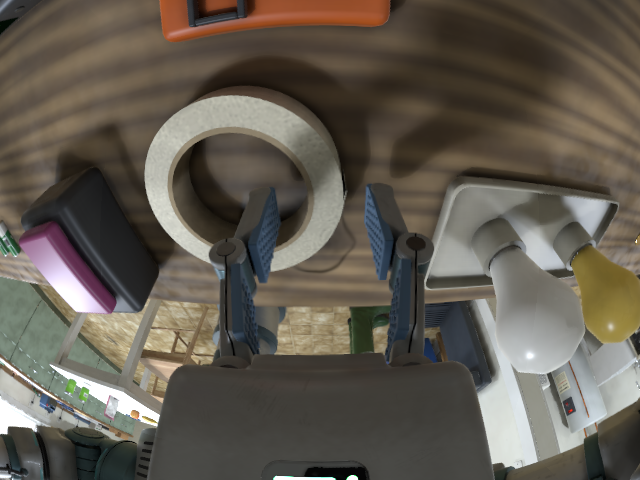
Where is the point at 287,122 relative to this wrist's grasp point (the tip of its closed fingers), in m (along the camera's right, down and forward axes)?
(-0.015, -0.042, -0.020)

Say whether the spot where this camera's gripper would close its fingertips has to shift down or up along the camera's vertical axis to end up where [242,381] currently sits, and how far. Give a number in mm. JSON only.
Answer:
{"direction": "down", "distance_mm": 40}

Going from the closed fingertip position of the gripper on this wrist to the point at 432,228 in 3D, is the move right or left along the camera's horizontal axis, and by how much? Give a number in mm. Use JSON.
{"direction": "right", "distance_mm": 79}

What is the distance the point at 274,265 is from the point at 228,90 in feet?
0.351

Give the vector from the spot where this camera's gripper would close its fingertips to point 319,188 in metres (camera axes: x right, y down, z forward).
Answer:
(-0.001, -0.016, 0.003)

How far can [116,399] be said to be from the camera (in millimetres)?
1332

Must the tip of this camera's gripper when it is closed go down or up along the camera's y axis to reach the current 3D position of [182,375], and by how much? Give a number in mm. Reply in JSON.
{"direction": "down", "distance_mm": 40}

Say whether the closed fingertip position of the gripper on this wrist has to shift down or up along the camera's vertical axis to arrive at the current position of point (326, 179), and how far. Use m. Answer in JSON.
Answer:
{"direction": "up", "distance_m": 0.020}

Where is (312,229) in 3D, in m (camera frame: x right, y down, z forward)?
(-0.004, -0.006, 0.156)

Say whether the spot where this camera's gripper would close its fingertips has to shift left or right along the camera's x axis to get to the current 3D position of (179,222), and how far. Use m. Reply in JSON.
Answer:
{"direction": "left", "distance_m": 0.084}

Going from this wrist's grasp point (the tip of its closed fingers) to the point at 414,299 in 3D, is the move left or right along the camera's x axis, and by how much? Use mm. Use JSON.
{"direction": "right", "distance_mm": 29}

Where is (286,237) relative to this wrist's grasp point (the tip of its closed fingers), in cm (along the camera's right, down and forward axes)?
(-2.1, 0.8, 3.0)

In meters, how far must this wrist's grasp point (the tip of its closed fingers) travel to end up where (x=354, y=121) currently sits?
0.056

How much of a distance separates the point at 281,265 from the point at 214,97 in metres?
0.107

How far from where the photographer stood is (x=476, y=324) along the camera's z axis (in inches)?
59.59

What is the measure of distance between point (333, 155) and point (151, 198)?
0.347 ft

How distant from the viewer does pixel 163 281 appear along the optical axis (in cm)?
22.8

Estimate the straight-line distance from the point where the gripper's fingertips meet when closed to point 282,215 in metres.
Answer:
0.051

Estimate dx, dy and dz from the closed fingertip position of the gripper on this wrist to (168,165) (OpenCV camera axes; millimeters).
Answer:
(-80, -29, -8)

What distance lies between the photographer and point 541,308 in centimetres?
10.9
